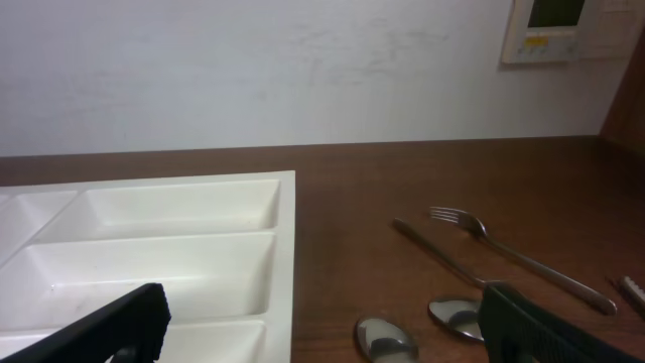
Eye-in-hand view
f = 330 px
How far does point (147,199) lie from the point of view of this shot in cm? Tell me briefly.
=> Somewhere near 40.6 centimetres.
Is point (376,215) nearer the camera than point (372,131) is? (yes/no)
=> Yes
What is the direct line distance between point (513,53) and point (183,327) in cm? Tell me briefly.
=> Looks like 60.4 centimetres.
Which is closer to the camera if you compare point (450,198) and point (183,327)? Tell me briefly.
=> Point (183,327) is in front.
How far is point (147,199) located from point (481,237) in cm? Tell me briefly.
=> Straight line: 40.4 centimetres.
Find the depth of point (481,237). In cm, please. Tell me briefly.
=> Somewhere near 37.6 centimetres.
